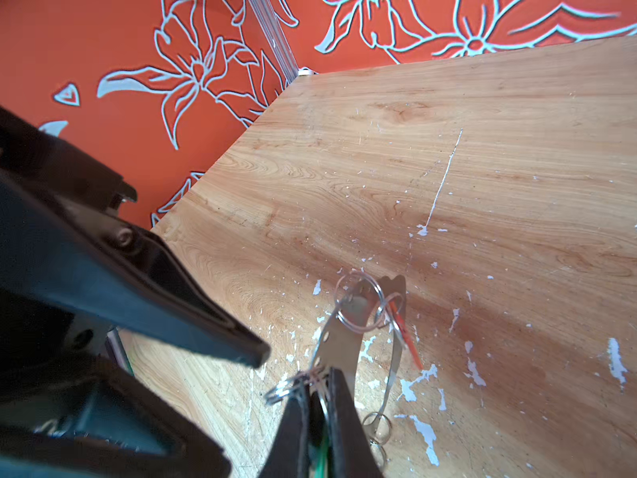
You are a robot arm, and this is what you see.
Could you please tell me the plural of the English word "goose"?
Geese
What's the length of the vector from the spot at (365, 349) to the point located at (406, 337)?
4.3 cm or so.
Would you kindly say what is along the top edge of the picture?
It is a red surface decorated with pale outlines of flowers and leaves.
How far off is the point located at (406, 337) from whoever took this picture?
24.7 cm, roughly.
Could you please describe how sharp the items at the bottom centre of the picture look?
They look rather blurry, especially the dark parts nearest the camera.
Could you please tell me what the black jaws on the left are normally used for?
Gripping and holding objects
